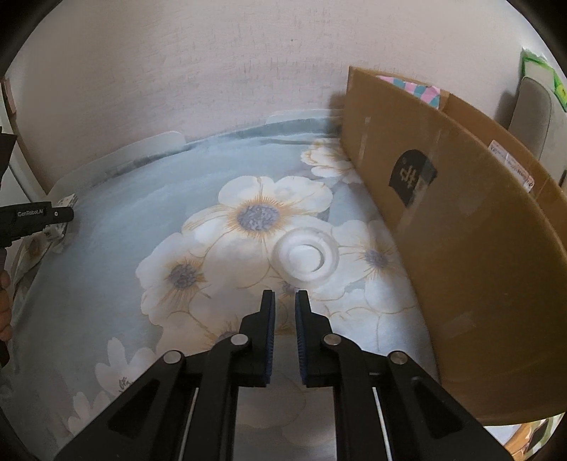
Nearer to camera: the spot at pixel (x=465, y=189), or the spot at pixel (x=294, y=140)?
the spot at pixel (x=465, y=189)
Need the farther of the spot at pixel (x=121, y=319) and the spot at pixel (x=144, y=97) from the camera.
the spot at pixel (x=144, y=97)
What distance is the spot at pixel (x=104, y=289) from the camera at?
approximately 136 mm
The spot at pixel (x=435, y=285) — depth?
approximately 109 mm
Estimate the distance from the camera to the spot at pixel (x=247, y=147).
approximately 250 mm
